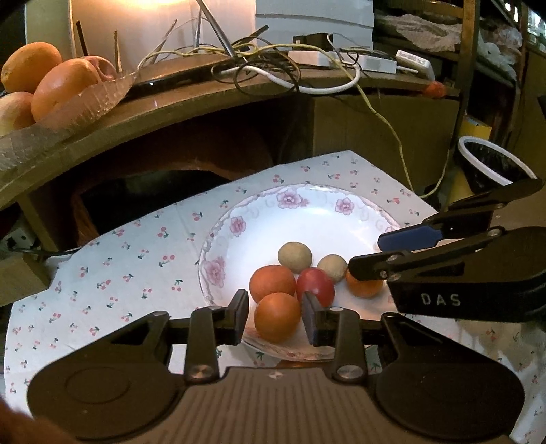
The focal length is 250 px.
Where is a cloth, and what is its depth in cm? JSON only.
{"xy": [139, 268], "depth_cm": 24.1}
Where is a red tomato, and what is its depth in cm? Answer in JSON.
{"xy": [313, 281], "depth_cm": 18.5}
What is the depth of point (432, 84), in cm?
36.1
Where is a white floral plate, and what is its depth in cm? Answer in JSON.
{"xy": [334, 221], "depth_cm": 26.0}
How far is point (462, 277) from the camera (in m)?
0.079
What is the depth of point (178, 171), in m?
0.356
